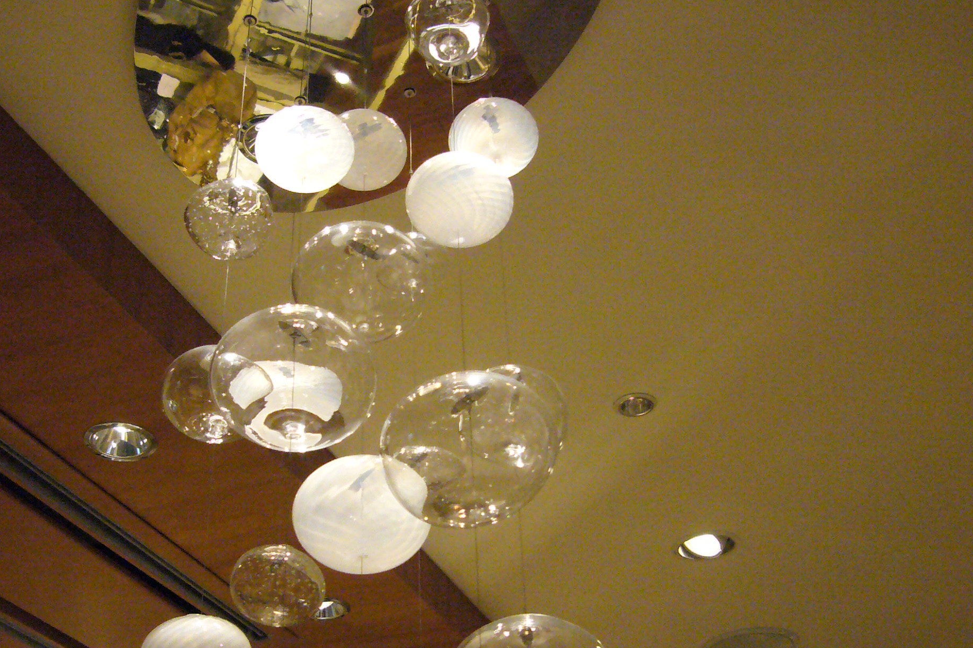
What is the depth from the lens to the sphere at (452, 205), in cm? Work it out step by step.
Edge pixels: (405, 199), (513, 199)
Physical size across the view: about 13.8 cm
Size in the image = 513 - 405 = 108 px
Focal length: about 1210 px
Distance = focal length * physical size / size in the image = 1210 * 13.8 / 108 = 154.6 cm
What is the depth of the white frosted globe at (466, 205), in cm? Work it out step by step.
Edge pixels: (405, 199), (513, 199)
Physical size across the view: about 13.8 cm
Size in the image = 513 - 405 = 108 px
Distance = focal length * physical size / size in the image = 1210 * 13.8 / 108 = 154.6 cm
